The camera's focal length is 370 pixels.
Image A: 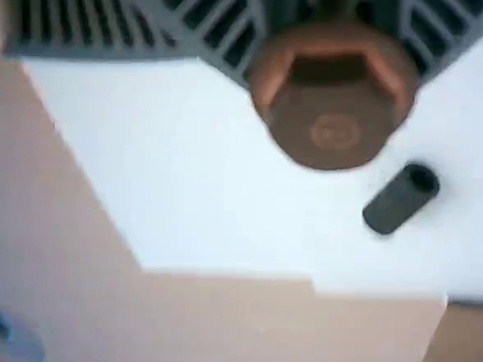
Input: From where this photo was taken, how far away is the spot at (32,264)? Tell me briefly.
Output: About 24.5 cm.
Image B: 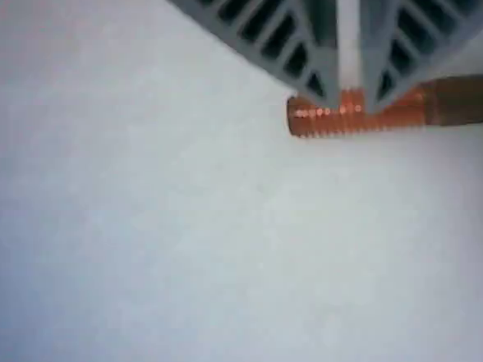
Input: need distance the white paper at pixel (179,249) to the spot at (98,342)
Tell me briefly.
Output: About 5.6 cm, straight-line.
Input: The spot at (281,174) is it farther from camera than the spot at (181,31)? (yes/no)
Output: no
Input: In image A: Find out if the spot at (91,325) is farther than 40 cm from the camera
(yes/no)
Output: no
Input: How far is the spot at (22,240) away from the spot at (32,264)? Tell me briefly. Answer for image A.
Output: That's roughly 1.9 cm.
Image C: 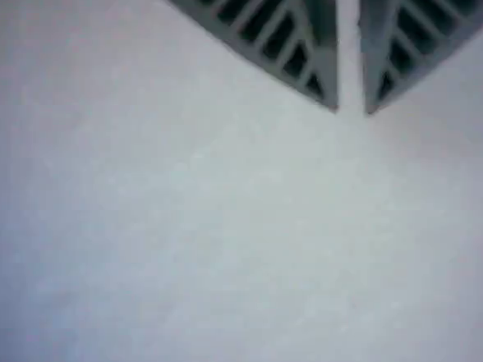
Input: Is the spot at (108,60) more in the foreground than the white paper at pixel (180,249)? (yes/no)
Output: no
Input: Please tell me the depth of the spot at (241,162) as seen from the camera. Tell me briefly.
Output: It's roughly 18.2 cm from the lens.
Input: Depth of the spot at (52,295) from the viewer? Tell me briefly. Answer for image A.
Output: The spot at (52,295) sits about 23.9 cm away.
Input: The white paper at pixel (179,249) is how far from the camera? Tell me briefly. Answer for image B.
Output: That's 19.0 cm.
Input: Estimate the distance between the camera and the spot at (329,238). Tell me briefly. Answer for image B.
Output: Approximately 18.9 cm.
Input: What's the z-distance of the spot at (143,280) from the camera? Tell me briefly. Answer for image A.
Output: About 26.2 cm from the camera.
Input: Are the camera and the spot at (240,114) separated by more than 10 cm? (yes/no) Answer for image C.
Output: yes
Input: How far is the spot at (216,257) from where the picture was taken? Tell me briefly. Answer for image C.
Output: It's 16.7 cm away.
